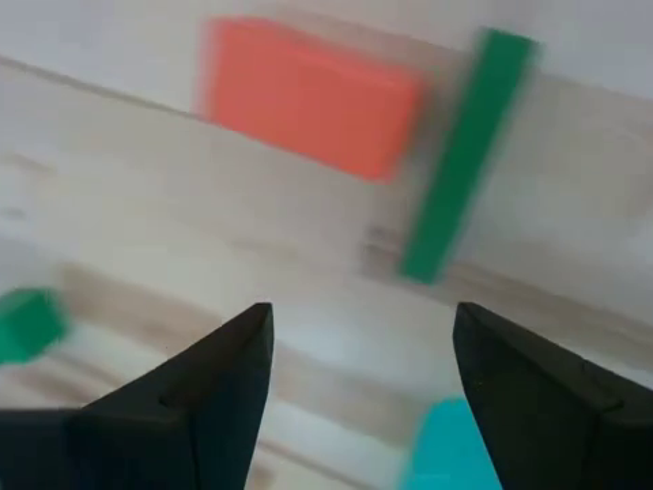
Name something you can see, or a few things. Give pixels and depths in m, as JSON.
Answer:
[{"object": "thin green bar", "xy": [467, 154], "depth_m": 0.120}, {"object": "red block", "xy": [309, 94], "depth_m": 0.120}]

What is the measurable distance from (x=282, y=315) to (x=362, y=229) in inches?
2.35

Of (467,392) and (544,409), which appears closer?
(544,409)

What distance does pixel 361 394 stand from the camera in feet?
0.682

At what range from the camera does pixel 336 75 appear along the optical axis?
0.379 feet

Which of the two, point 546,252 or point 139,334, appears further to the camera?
point 139,334

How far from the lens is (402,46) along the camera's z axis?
135mm

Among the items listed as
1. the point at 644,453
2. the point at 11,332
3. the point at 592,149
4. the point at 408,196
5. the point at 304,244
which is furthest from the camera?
the point at 11,332

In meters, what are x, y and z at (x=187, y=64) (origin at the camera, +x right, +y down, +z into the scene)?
(-0.050, -0.065, 0.158)

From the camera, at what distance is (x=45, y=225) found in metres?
0.220

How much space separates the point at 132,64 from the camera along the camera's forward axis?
0.539ft

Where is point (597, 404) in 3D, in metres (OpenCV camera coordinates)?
(0.037, 0.022, 0.060)

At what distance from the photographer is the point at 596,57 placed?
12.1cm

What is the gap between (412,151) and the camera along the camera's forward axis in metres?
0.148

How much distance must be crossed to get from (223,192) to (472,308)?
0.113 meters

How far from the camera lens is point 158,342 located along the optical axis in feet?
0.773

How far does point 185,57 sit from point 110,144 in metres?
0.055

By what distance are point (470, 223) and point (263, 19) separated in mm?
97
